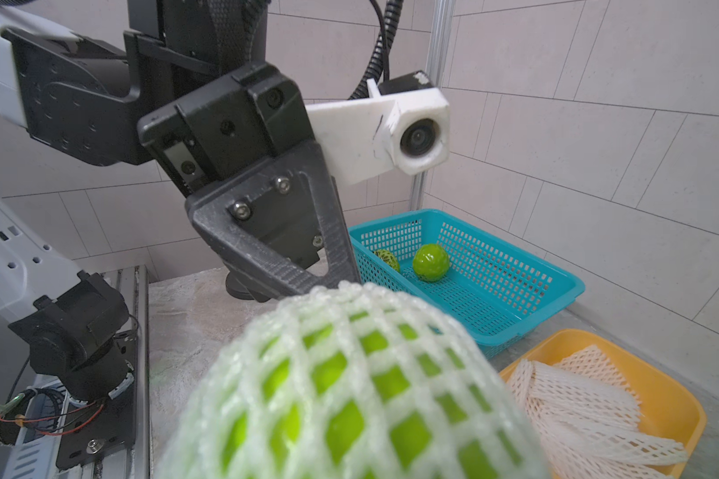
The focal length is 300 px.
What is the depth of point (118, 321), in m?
0.369
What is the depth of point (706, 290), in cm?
44.4
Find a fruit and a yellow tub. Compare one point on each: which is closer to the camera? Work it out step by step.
Fruit: pixel (431, 263), depth ~ 60.5 cm
Yellow tub: pixel (674, 418), depth ~ 37.1 cm
Depths: 37.1 < 60.5
Answer: yellow tub
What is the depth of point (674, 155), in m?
0.438
